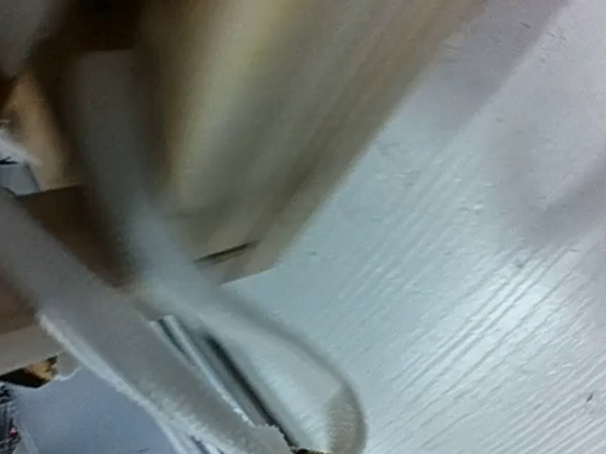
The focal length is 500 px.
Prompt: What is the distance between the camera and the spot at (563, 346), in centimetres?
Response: 15.2cm.

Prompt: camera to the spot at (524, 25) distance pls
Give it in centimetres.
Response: 14.1cm.

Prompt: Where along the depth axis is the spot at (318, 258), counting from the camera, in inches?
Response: 8.4in.

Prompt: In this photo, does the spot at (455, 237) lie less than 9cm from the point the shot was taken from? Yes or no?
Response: No.

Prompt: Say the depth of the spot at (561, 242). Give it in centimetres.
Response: 14.7cm.

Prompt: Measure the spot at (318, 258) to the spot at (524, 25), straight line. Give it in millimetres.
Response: 126mm.

